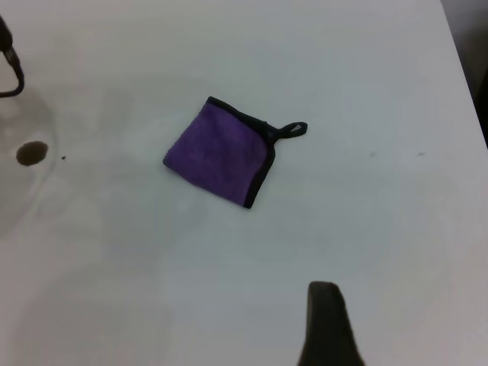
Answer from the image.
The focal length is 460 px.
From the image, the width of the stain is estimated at 3.5 centimeters.
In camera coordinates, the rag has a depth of 54.8 centimeters.
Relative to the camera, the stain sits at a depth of 55.5 centimeters.
